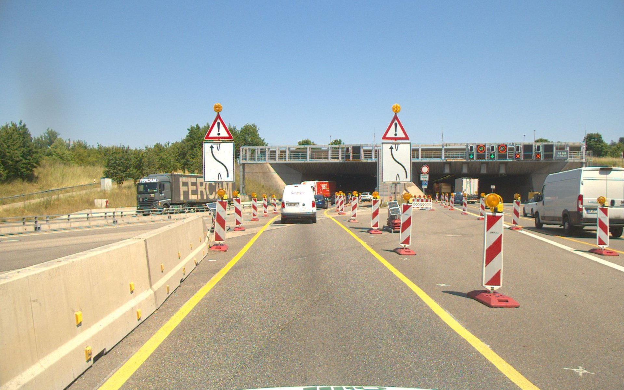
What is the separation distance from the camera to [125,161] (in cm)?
6761

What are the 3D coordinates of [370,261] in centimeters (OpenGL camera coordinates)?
(123, -154, -1222)

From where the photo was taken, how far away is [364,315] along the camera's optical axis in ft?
22.1

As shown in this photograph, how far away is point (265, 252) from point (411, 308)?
6.86 meters

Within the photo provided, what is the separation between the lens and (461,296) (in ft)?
26.5

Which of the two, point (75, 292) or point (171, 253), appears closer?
point (75, 292)

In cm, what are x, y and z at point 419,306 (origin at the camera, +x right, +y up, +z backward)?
(143, -154, -736)

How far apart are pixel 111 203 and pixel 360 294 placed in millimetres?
57599

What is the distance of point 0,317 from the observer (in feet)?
10.8

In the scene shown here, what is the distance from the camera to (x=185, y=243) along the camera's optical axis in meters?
9.64

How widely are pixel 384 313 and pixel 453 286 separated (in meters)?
1.87

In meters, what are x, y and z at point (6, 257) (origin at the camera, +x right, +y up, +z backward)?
(-8.12, -1.65, -13.69)

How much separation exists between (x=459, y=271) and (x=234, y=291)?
16.2ft

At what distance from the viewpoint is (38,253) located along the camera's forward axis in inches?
589

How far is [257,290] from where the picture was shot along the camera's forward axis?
848cm

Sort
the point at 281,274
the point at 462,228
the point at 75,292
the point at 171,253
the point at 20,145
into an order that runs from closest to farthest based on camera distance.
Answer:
1. the point at 75,292
2. the point at 171,253
3. the point at 281,274
4. the point at 462,228
5. the point at 20,145

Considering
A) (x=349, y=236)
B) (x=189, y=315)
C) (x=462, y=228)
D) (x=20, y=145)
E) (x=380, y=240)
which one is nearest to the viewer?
(x=189, y=315)

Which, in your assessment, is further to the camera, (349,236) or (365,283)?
(349,236)

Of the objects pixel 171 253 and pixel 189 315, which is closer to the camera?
pixel 189 315

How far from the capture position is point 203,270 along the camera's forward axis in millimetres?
10367

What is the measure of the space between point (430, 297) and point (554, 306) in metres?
1.75

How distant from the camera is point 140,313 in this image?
236 inches

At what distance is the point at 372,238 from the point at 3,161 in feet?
211
